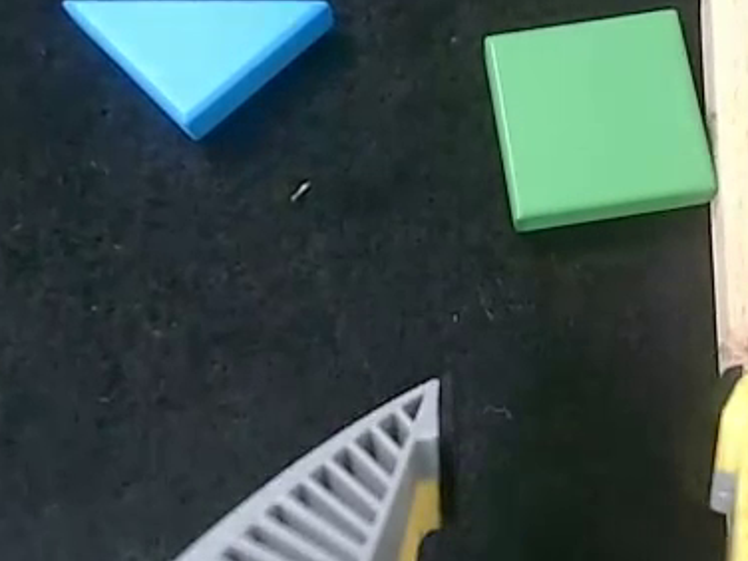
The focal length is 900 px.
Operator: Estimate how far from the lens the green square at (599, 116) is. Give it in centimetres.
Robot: In this image, the depth of the green square at (599, 116) is roughly 15.5 centimetres.
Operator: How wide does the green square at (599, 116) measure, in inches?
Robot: From the image, the width of the green square at (599, 116) is estimated at 1.4 inches.
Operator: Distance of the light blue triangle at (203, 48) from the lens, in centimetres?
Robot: The light blue triangle at (203, 48) appears at a camera distance of 15.9 centimetres.
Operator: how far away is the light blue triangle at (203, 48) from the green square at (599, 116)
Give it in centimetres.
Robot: The straight-line distance between the green square at (599, 116) and the light blue triangle at (203, 48) is 7.0 centimetres.
